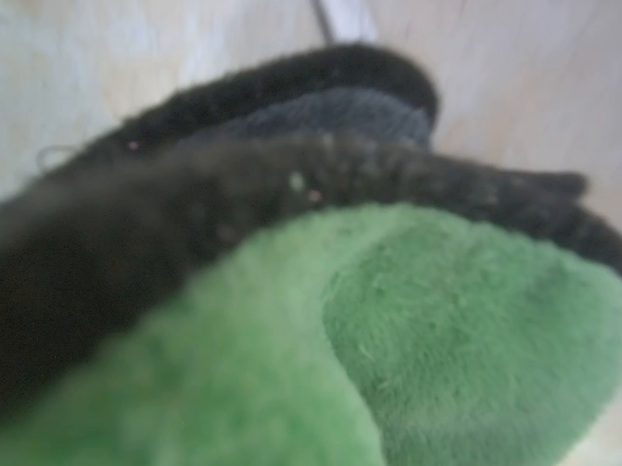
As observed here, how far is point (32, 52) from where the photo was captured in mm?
113

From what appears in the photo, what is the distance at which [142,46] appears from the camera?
99mm

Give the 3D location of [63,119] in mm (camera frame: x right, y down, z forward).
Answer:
(-109, -47, 116)

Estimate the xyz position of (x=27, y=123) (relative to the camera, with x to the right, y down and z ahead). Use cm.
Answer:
(-13.2, -4.7, 12.2)

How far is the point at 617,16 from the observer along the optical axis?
0.216 ft

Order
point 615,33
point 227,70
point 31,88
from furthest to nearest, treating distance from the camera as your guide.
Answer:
point 31,88, point 227,70, point 615,33

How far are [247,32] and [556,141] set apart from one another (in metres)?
0.096

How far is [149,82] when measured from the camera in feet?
0.332

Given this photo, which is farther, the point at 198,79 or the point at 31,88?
the point at 31,88

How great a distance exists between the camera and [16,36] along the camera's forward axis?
11.3 cm

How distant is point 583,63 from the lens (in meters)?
0.069

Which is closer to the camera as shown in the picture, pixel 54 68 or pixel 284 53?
pixel 284 53

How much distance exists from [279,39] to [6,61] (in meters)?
0.129

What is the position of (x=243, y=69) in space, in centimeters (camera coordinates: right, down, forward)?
(-2.3, -5.1, 9.1)

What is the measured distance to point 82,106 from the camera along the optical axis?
0.367 ft

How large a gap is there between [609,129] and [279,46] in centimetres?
9.4

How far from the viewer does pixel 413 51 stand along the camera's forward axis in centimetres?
7.8

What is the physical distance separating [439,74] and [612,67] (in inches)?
1.52

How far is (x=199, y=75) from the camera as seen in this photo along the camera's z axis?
9.6cm

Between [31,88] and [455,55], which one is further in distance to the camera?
[31,88]

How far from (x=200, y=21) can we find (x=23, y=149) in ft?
0.364

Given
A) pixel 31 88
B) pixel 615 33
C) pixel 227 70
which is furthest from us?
pixel 31 88
